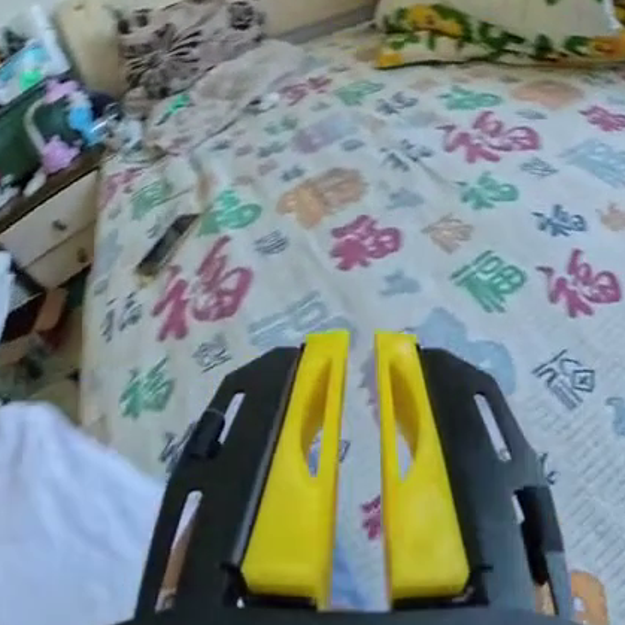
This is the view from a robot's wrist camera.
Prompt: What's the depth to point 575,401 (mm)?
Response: about 454 mm

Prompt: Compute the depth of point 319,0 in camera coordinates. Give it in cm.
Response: about 175.2 cm

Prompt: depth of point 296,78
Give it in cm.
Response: about 144.8 cm

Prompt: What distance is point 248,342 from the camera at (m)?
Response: about 0.702 m

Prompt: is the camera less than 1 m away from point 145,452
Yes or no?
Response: yes

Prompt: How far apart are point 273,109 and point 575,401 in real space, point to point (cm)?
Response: about 127.7 cm

